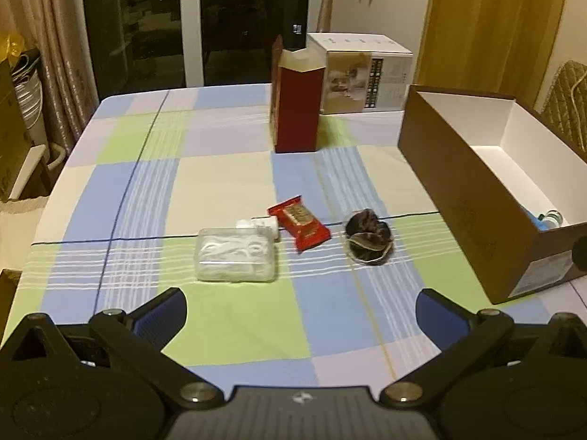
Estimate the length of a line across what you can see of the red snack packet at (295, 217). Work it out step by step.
Real size ≈ 6.8 cm
Opposite edges: (283, 202), (317, 245)
Apparent size = sqrt((317 - 283)^2 + (245 - 202)^2) = 55 px
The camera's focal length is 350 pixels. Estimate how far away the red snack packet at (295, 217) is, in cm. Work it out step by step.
Distance from the camera = focal length * real size / apparent size = 350 * 6.8 / 55 = 43.3 cm
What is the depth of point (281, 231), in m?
0.429
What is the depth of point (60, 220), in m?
0.407
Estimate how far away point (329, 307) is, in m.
0.349
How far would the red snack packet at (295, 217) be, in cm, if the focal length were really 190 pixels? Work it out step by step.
Distance from the camera = focal length * real size / apparent size = 190 * 6.8 / 55 = 23.5 cm
